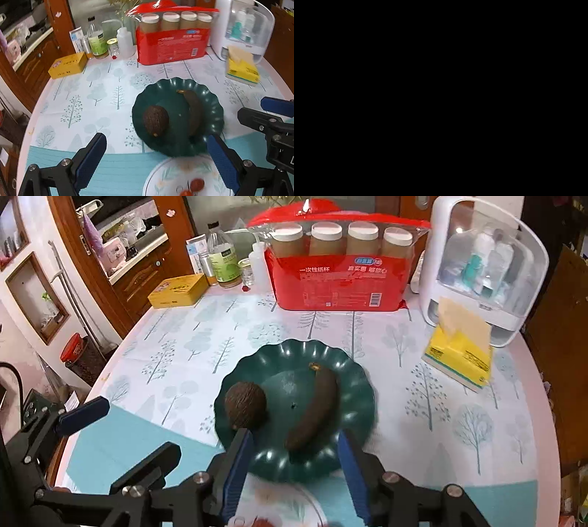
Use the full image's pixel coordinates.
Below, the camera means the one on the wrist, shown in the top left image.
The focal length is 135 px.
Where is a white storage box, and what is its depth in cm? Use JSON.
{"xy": [243, 31], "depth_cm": 42.4}
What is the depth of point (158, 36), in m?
0.398
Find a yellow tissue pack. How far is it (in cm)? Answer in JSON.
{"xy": [242, 68], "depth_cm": 40.0}
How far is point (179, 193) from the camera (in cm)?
23.1
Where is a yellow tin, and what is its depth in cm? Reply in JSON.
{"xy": [67, 65], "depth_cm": 47.2}
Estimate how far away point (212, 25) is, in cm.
49.3
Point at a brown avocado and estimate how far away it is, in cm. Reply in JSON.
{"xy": [155, 118], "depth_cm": 28.9}
